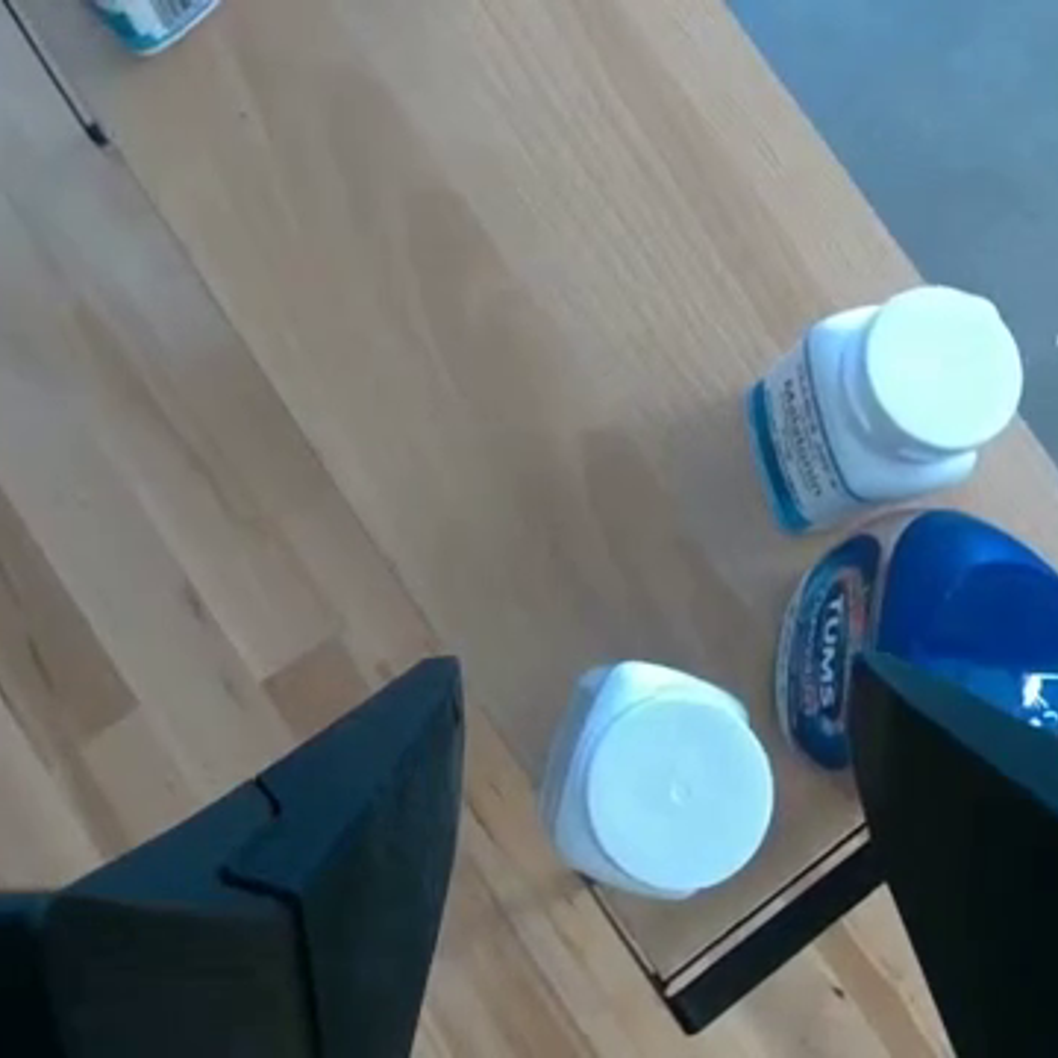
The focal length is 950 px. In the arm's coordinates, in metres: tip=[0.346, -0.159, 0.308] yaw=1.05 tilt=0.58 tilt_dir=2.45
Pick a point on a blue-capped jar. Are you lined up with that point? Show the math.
Blue-capped jar: at (936, 624)
Spot straight below the gripper: (567, 714)
Offset right in the image ≈ 0.075 m
Offset up in the image ≈ 0.018 m
Image right, in the arm's axes = (cos(yaw), sin(yaw)) = (cos(1.05), sin(1.05)) = (0.498, 0.867)
Image up, in the arm's axes = (-sin(yaw), cos(yaw)) = (-0.867, 0.498)
Move = offset right × image right + offset up × image up = 0.075 × (0.498, 0.867) + 0.018 × (-0.867, 0.498) = (0.022, 0.074) m
Target = tip + move = (0.346, -0.159) + (0.022, 0.074) = (0.368, -0.085) m
Length of the move = √(0.022² + 0.074²) = 0.077 m
Lined up (within 0.02 m)? 0.077 ≥ 0.02, so no
